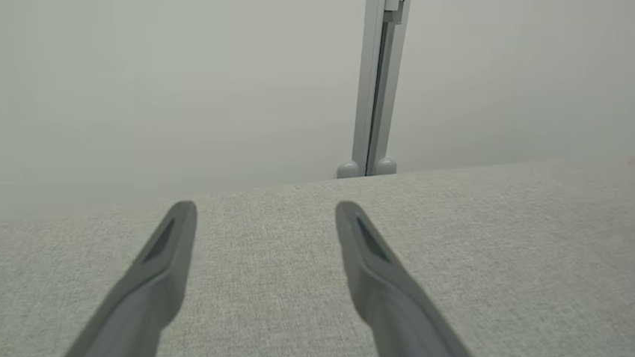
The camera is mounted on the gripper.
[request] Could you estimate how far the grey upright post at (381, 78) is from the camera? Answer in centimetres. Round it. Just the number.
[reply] 64
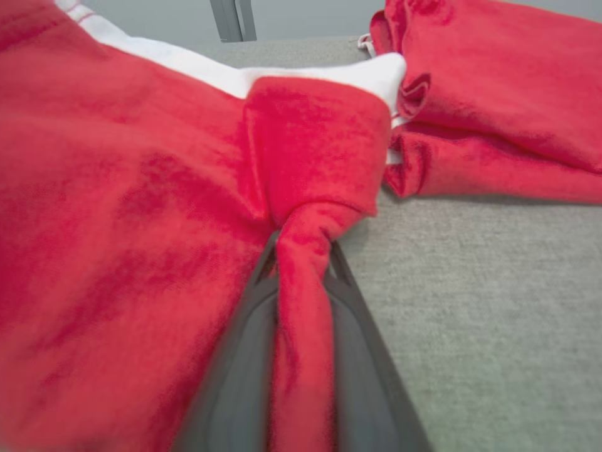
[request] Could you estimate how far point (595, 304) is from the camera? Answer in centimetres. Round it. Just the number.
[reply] 10
